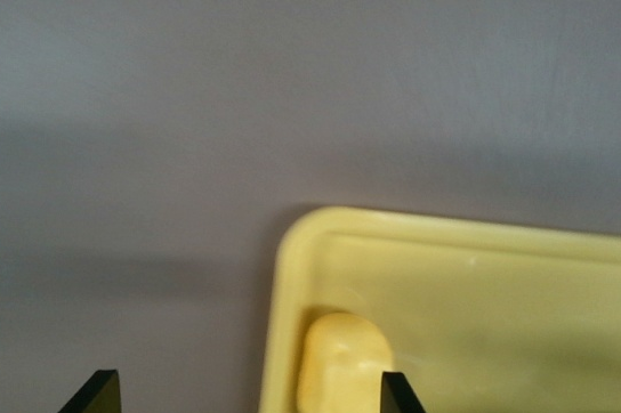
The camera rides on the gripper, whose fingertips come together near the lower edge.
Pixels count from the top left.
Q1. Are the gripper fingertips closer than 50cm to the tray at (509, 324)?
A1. Yes

